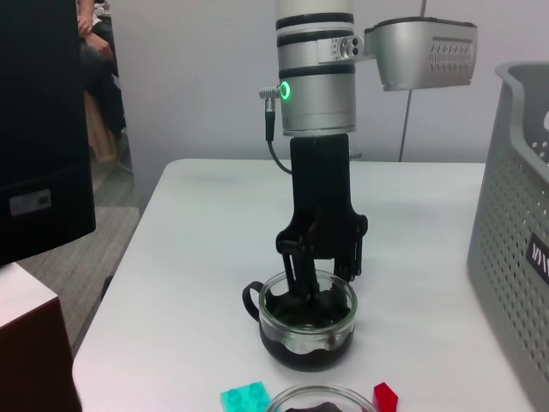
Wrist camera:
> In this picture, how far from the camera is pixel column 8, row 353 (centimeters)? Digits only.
75.0
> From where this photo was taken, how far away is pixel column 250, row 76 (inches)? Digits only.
27.2
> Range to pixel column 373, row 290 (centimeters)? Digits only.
47.6
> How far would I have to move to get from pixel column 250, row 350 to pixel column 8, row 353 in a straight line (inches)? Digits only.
19.9
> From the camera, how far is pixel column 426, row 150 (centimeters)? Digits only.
73.6
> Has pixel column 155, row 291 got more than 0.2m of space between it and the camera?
yes
